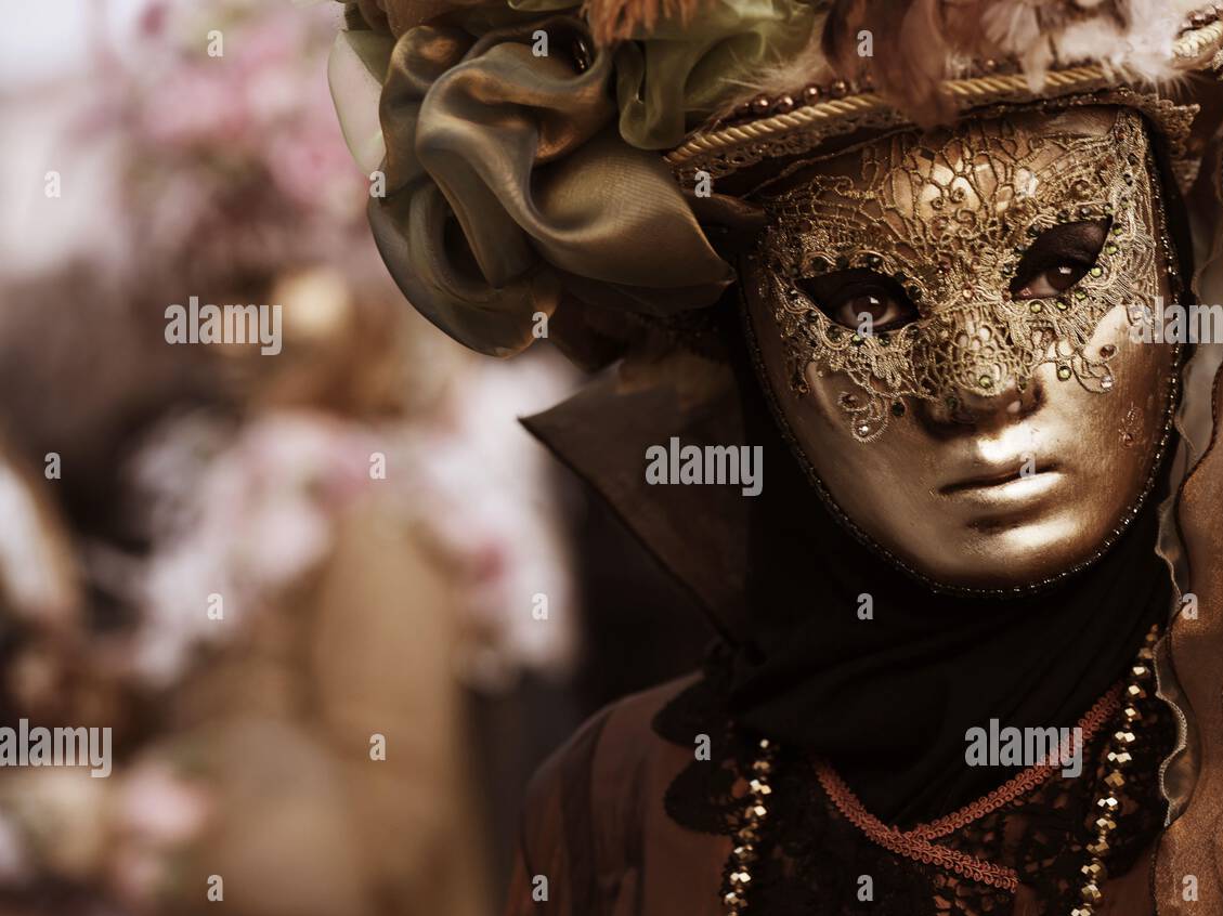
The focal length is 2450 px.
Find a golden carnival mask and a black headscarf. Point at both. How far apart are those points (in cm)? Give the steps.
Golden carnival mask: at (966, 263), depth ≈ 98.2 cm
Black headscarf: at (915, 646), depth ≈ 103.6 cm
Offset in the image plane ≈ 15.7 cm
Depth offset = 103.6 - 98.2 = 5.4 cm
Distance = sqrt(offset in the image plane^2 + depth offset^2) = sqrt(15.7^2 + 5.4^2) = 16.6 cm
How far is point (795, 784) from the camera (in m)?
1.063
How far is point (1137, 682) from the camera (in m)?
1.008
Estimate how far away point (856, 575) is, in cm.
106.3
